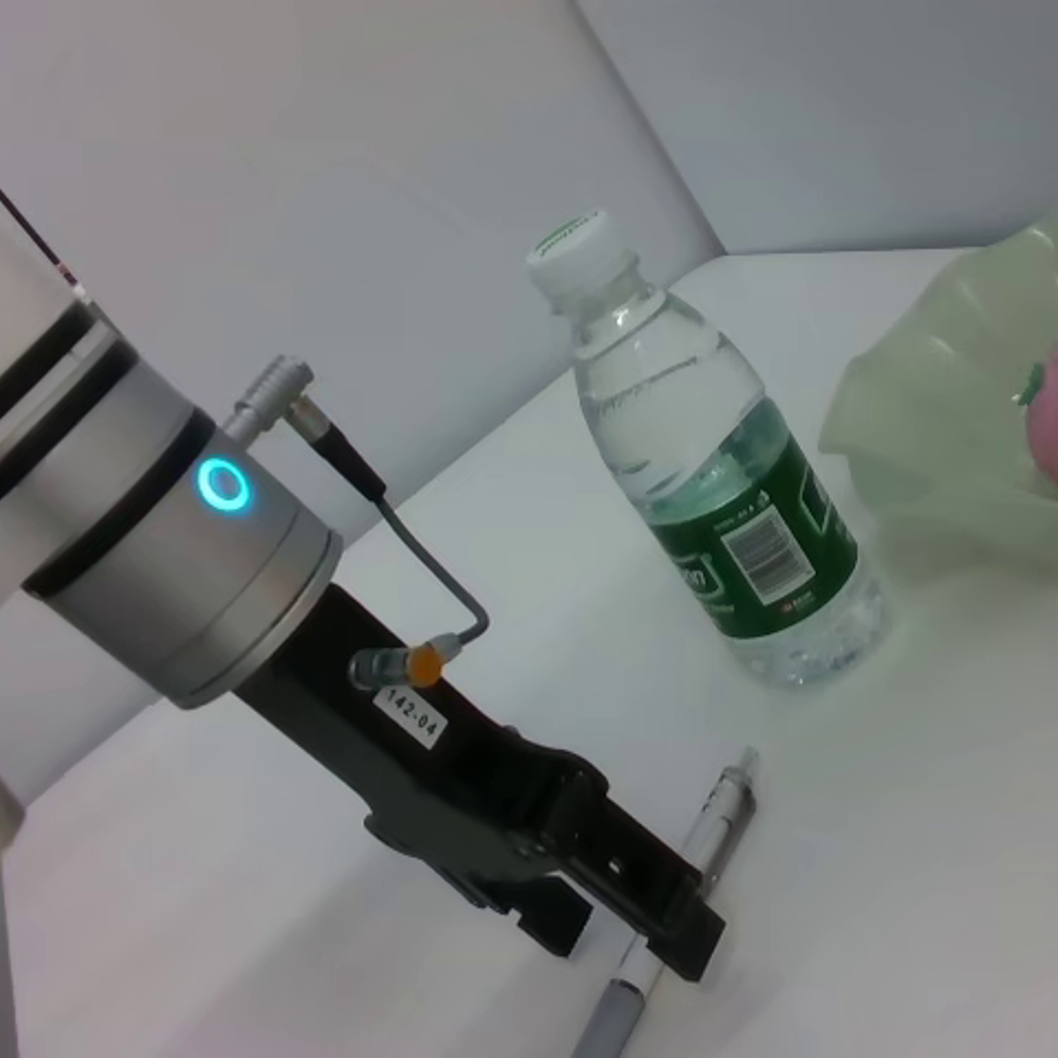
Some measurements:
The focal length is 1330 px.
<question>Does the bottle surpass 100 millimetres in width? Reply YES or NO.</question>
<answer>NO</answer>
<question>how far the silver pen at (726, 814) from the bottle at (697, 446)</question>
<answer>119 millimetres</answer>
<question>Before I go further, how long is the bottle?</question>
<answer>177 millimetres</answer>
<question>Where along the depth axis is the silver pen, counting from the camera?</question>
<answer>429 millimetres</answer>
